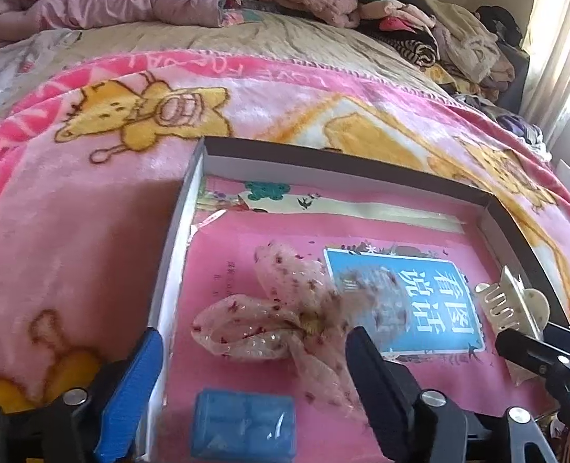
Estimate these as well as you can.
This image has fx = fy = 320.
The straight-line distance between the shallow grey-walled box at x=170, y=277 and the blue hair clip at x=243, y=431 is 8 cm.
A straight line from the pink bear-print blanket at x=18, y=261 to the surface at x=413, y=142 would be 47 cm long.
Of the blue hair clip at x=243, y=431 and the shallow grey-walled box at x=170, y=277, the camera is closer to the blue hair clip.
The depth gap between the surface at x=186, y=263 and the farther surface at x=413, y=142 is 23 cm.
